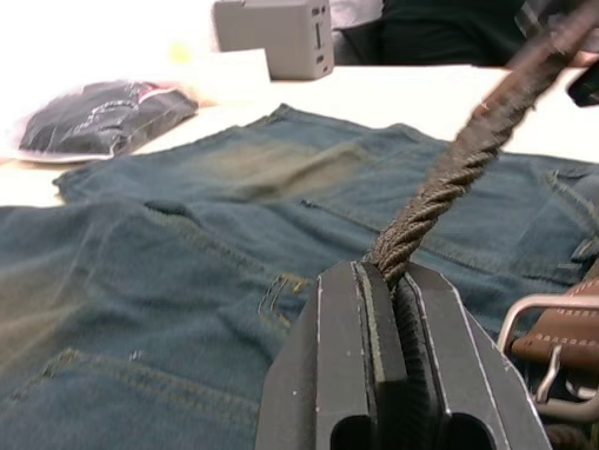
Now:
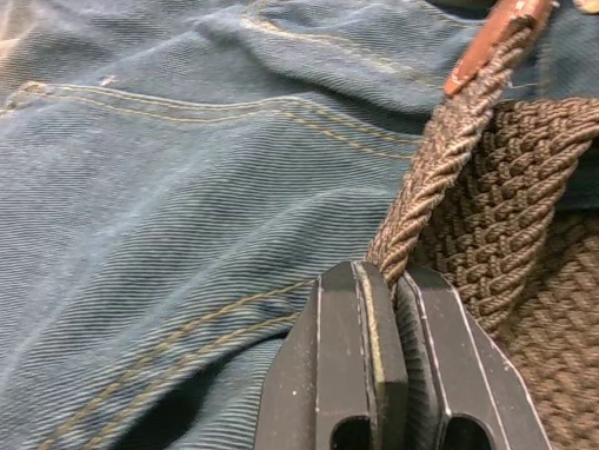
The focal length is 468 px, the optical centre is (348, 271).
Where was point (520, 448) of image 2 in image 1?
on the gripper
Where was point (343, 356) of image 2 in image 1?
moved
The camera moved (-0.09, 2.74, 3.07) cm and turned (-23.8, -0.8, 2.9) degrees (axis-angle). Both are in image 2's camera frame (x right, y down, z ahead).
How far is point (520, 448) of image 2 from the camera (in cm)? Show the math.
Match in image 1: it moves with the camera, so can't triangulate
Estimated depth ≈ 5.5 cm
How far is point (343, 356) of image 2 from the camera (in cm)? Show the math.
Match in image 1: it moved, so can't triangulate
Estimated depth ≈ 6.4 cm
